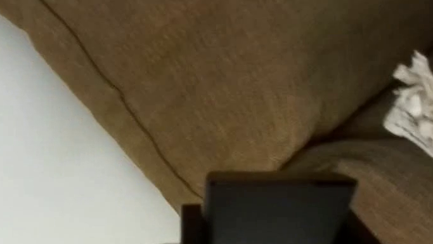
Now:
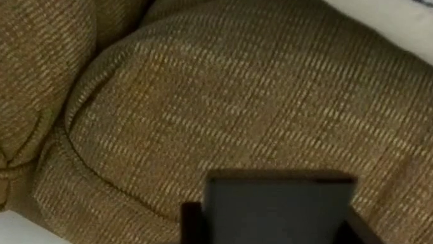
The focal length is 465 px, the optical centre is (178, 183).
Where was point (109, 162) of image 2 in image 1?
hidden
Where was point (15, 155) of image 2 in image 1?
hidden
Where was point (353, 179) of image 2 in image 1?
moved
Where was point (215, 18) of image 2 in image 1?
[407, 159]
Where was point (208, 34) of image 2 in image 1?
[397, 171]
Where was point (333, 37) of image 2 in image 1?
out of view
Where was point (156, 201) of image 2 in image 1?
out of view
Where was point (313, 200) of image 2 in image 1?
moved
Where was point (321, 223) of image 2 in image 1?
on the gripper
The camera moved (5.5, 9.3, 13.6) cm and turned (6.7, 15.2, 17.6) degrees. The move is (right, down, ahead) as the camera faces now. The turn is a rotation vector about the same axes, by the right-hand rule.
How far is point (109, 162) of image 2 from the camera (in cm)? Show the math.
Match in image 1: hidden, so can't triangulate
Depth by eye ≈ 31.1 cm
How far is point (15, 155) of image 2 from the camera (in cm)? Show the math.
Match in image 1: hidden, so can't triangulate
Depth by eye ≈ 33.0 cm
